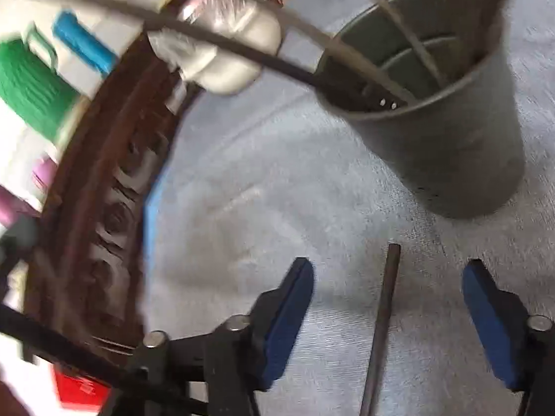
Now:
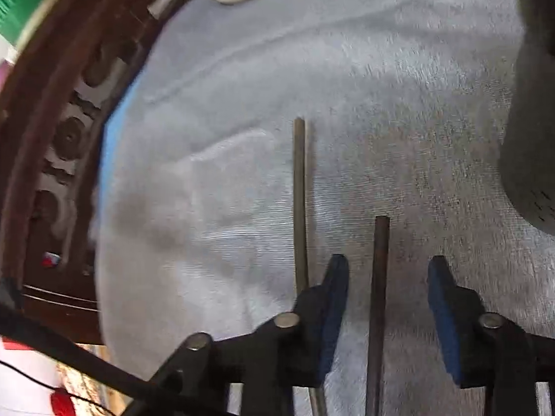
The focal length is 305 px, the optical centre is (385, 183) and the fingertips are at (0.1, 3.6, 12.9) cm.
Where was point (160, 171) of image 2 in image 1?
[190, 233]
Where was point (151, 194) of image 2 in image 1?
[185, 253]
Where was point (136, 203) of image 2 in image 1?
[174, 262]
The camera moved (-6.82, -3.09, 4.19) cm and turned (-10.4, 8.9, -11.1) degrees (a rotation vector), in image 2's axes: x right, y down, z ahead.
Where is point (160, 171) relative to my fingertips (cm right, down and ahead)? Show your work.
Match in image 1: (190, 233)
Lens distortion: significant, but it mostly cancels in the depth
Corrected for the turn = (190, 233) rotated by (10.4, -8.9, 11.1) degrees = (115, 132)
Disparity in x = 115 - 160 = -45 px
Pixels from centre = 115 - 385 = -270 px
Depth = (focal length * move right - pixels from centre * move ahead) / disparity = (305 * (-6.82) - (-270) * 4.19) / (-45) = (-2080.1 - (-1131.3)) / (-45) = -948.8 / (-45) = 21.1 cm
Right of the camera: about -19.4 cm
Down from the camera: about -1.0 cm
From the fingertips = (right, down, depth) - fingertips = (-19.4, -1.0, 21.1) - (0.1, 3.6, 12.9) = (-19.5, -4.6, 8.2) cm
Between the fingers? no
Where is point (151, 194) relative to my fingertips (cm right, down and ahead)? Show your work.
Match in image 1: (185, 253)
Lens distortion: significant, but it mostly cancels in the depth
Corrected for the turn = (185, 253) rotated by (10.4, -8.9, 11.1) degrees = (107, 153)
Disparity in x = 107 - 151 = -44 px
Pixels from centre = 107 - 385 = -278 px
Depth = (focal length * move right - pixels from centre * move ahead) / disparity = (305 * (-6.82) - (-278) * 4.19) / (-44) = (-2080.1 - (-1164.82)) / (-44) = -915.28 / (-44) = 20.8 cm
Right of the camera: about -20.3 cm
Down from the camera: about 0.9 cm
From the fingertips = (right, down, depth) - fingertips = (-20.3, 0.9, 20.8) - (0.1, 3.6, 12.9) = (-20.4, -2.7, 7.9) cm
Between the fingers? no
